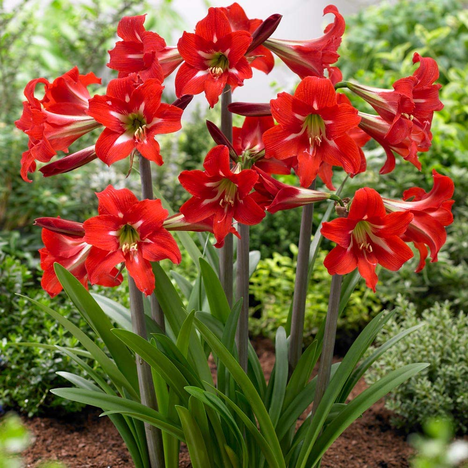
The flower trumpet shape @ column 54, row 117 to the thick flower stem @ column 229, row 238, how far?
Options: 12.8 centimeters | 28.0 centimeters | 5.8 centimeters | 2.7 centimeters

28.0 centimeters

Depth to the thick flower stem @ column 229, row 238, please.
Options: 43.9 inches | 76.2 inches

43.9 inches

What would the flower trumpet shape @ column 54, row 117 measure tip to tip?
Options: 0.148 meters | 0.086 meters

0.148 meters

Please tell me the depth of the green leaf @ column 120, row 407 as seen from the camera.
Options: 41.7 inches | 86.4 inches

41.7 inches

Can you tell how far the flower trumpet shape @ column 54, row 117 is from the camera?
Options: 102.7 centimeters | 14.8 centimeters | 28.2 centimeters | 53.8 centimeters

102.7 centimeters

